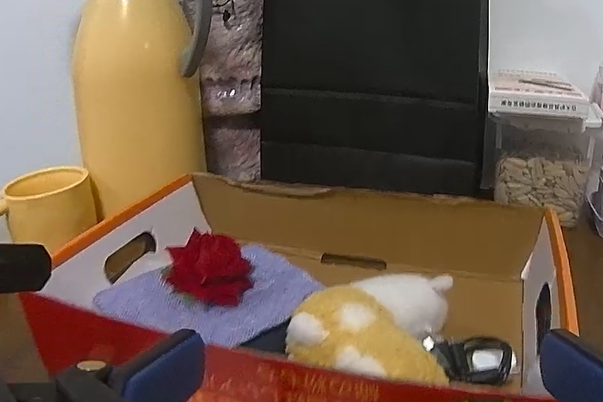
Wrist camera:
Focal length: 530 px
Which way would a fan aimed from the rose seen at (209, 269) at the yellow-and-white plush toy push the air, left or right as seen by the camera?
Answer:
right
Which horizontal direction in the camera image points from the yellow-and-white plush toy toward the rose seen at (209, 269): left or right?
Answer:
left
